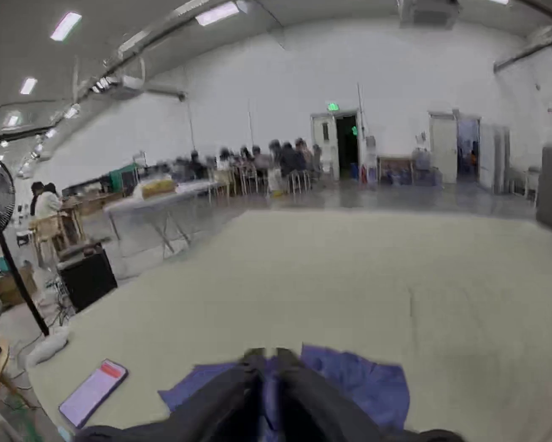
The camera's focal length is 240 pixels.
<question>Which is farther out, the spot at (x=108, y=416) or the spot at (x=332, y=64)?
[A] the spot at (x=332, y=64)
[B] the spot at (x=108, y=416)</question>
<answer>[A] the spot at (x=332, y=64)</answer>
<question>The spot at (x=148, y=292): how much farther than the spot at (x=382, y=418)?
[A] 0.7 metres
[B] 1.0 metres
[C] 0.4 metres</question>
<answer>[C] 0.4 metres</answer>
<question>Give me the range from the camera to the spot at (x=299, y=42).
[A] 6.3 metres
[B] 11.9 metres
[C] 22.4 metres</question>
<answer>[A] 6.3 metres</answer>
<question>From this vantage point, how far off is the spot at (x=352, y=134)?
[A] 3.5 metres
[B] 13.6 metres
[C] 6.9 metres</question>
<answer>[C] 6.9 metres</answer>
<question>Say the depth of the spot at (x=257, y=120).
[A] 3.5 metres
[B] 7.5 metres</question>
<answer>[B] 7.5 metres</answer>
